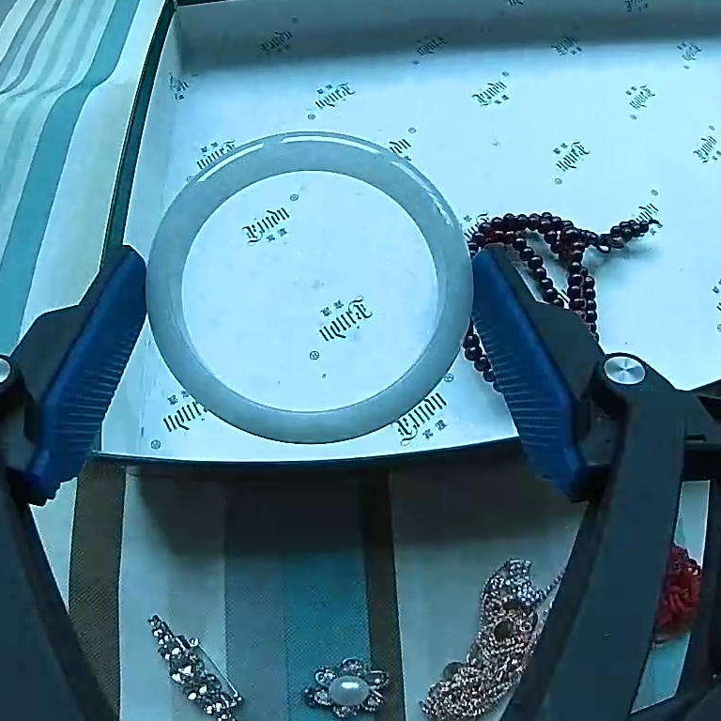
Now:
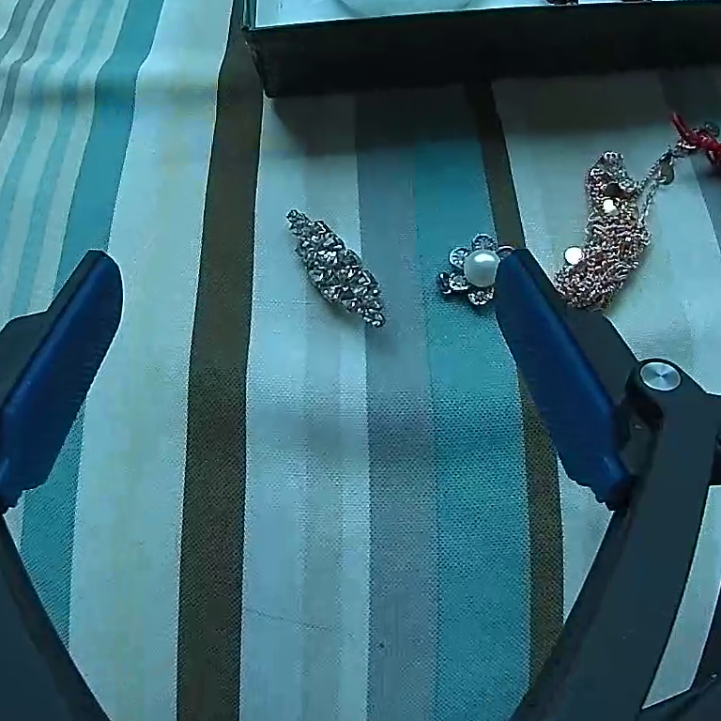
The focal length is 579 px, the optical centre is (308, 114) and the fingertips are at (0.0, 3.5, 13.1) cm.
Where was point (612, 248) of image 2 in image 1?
[495, 668]
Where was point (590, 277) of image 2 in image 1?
[463, 701]
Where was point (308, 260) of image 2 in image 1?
[172, 666]
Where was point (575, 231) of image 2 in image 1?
[458, 647]
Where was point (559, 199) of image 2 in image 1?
[447, 614]
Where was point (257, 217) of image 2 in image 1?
[121, 606]
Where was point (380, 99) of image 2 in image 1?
[257, 488]
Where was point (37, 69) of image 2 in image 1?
out of view
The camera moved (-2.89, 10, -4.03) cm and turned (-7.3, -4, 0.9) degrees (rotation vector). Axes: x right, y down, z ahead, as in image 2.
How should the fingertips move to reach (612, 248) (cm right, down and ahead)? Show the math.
In image 1: (495, 668)
Lens distortion: too large to triangulate
Estimated depth ≈ 15.0 cm
Right of the camera ≈ 8.9 cm
Down from the camera ≈ 3.9 cm
Offset = (right, down, depth) − fingertips = (8.9, 3.9, 15.0) − (0.0, 3.5, 13.1) = (8.9, 0.4, 1.9) cm
Between the fingers? no
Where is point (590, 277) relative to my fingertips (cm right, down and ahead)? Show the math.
In image 1: (463, 701)
Lens distortion: too large to triangulate
Estimated depth ≈ 14.6 cm
Right of the camera ≈ 8.0 cm
Down from the camera ≈ 4.6 cm
Offset = (right, down, depth) − fingertips = (8.0, 4.6, 14.6) − (0.0, 3.5, 13.1) = (8.0, 1.1, 1.5) cm
Between the fingers? no
